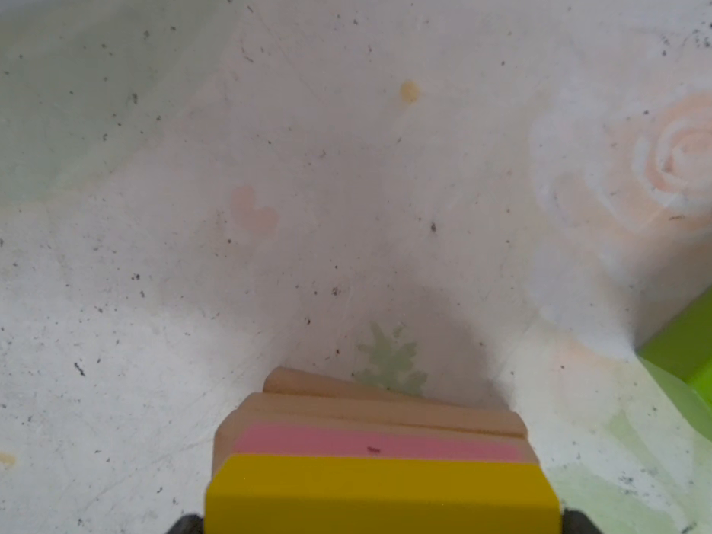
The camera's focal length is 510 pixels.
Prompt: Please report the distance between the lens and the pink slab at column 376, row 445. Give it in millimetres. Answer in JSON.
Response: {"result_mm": 105}

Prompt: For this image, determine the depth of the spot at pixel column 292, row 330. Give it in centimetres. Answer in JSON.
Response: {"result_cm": 16.2}

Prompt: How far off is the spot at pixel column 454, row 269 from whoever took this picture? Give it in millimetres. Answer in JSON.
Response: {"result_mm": 156}

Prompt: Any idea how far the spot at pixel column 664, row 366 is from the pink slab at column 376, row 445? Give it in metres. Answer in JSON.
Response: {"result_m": 0.087}

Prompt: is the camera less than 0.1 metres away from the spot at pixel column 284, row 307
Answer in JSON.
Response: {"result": false}

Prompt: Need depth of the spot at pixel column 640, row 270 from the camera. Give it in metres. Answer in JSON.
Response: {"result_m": 0.151}

